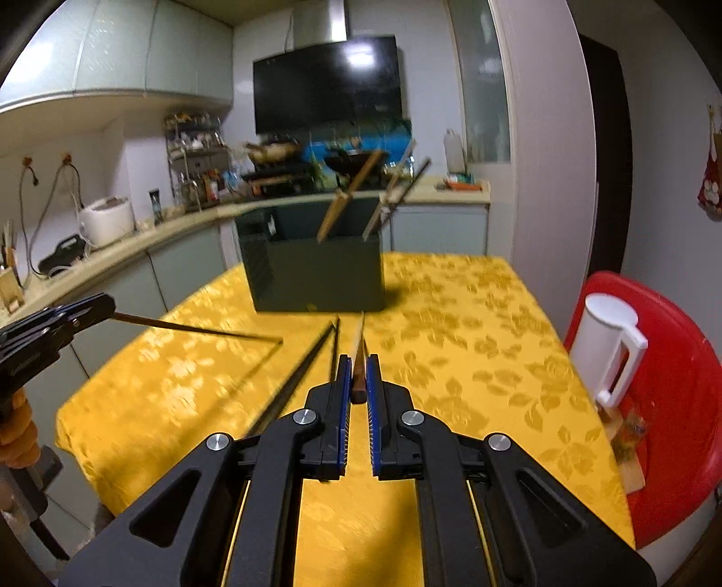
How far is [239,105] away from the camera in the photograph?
4.536 feet

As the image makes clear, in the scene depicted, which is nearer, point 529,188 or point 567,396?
point 567,396

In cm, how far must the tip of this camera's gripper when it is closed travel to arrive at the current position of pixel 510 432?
17.3

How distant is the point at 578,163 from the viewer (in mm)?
576

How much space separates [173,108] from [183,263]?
955mm

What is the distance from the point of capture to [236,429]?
0.741ft

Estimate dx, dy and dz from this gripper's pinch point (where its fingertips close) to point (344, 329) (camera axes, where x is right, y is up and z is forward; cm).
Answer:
(-1.9, -0.9, 24.7)

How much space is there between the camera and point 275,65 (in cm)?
113.6

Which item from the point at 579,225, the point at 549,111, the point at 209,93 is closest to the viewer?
the point at 549,111

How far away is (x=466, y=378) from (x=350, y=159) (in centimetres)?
107.3

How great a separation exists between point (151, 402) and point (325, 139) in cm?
158.6

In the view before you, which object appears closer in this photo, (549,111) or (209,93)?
(549,111)

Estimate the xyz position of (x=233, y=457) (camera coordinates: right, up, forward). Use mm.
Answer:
(-34, -44, 61)

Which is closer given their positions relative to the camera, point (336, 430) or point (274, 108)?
point (336, 430)

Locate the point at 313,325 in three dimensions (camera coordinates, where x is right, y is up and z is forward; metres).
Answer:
(-0.064, -0.042, 0.394)

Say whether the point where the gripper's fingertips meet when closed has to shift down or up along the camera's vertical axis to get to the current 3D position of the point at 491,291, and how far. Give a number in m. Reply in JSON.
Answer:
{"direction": "up", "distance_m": 0.045}

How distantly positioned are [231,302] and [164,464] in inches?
13.50

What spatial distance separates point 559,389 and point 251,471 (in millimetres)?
301

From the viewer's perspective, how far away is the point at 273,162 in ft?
4.006

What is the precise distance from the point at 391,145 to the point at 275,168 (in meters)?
0.664

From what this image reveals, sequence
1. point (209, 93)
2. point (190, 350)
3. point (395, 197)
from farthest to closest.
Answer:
point (209, 93) > point (395, 197) > point (190, 350)

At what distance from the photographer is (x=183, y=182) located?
1212 mm

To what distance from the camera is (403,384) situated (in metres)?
0.274

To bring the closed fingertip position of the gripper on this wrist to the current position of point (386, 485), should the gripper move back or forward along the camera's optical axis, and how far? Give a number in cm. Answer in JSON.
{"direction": "forward", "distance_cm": 4.5}

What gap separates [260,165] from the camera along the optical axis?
1246 millimetres

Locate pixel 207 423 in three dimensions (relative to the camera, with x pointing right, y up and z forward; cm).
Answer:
(-15.2, -12.8, 22.9)

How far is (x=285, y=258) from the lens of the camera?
386 millimetres
